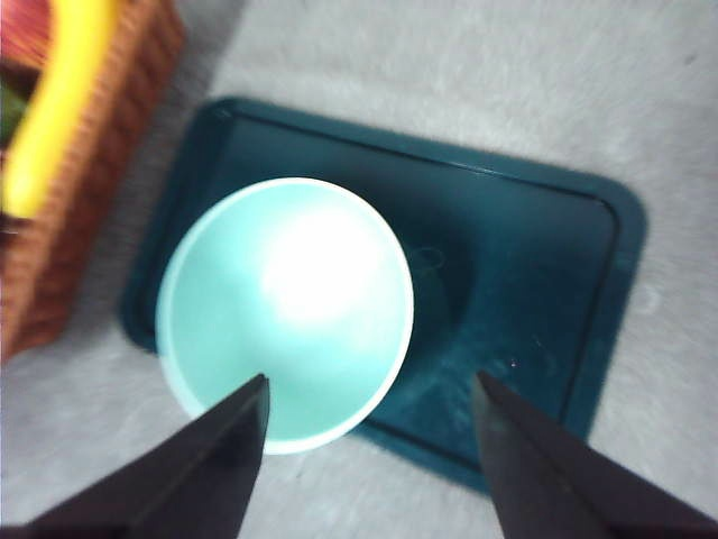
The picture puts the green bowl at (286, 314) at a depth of 283 mm.
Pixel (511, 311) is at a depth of 253 mm.
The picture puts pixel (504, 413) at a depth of 97 mm.
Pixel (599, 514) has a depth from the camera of 68 mm.
